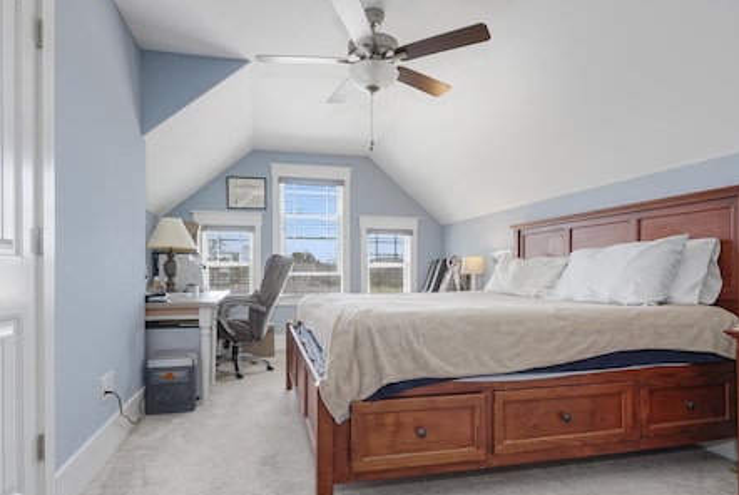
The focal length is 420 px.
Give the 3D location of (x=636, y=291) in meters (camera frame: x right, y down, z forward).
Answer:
(1.59, 0.28, 2.54)

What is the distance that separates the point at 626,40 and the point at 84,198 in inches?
124

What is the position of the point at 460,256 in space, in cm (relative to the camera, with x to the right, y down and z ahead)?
(126, 16, 593)

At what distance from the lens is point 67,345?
1.87 meters

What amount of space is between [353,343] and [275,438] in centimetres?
127

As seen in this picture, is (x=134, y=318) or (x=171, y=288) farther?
(x=171, y=288)

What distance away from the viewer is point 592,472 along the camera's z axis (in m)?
2.13

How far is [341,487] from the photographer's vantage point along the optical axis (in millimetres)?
1984

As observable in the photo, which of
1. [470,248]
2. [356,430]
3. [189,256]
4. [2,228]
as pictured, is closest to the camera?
[2,228]

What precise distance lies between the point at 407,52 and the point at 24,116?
2.08m

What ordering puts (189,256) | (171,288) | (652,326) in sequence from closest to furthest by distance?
(652,326)
(171,288)
(189,256)

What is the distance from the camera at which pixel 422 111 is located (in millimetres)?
4758

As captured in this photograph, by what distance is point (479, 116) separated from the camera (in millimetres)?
4180

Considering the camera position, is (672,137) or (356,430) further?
(672,137)

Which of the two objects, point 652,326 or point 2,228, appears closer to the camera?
point 2,228

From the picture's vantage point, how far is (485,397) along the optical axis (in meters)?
1.89

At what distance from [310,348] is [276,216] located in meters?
3.75

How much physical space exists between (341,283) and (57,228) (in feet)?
15.1

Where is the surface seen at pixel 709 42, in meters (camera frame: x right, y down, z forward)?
(1.77, -1.04, 2.36)

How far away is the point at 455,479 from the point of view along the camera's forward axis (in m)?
2.05

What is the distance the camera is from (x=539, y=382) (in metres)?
1.97

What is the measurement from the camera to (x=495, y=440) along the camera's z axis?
1882 mm

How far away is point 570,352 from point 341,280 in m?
4.47
